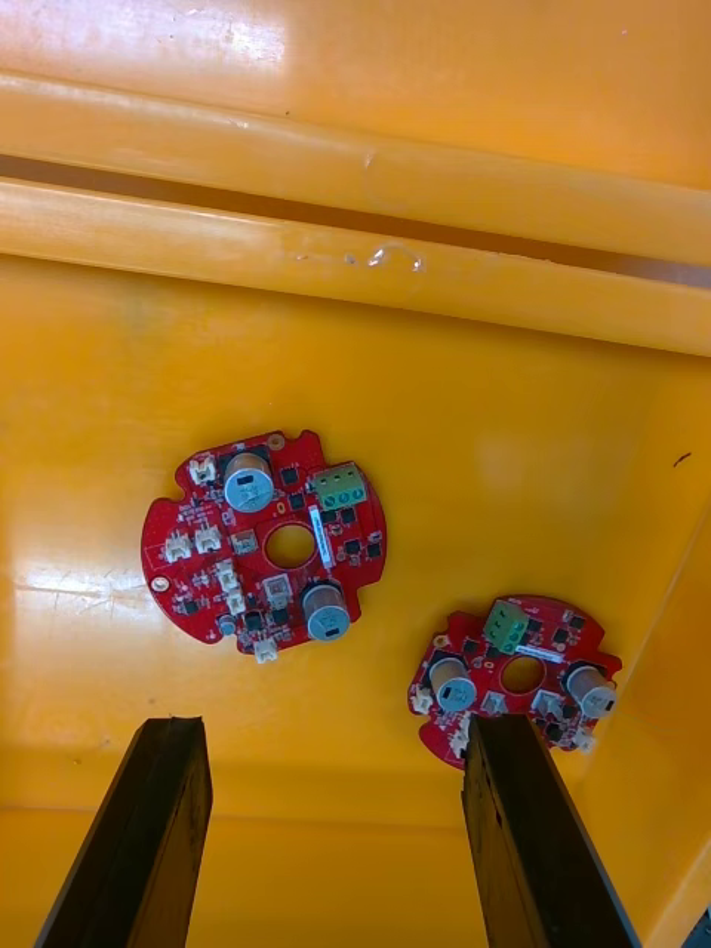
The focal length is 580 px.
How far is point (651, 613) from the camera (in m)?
0.250
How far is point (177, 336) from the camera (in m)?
0.194
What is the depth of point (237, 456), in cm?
19.9
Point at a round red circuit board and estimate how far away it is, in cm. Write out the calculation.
Location: (208, 568)
Endpoints: (148, 586), (380, 504)
Size in pixels = sqrt((380 - 148)^2 + (586 - 504)^2) = 246 px
True size ≈ 9.1 cm
Distance = focal length * true size / size in pixels = 580 * 9.1 / 246 = 21.5 cm
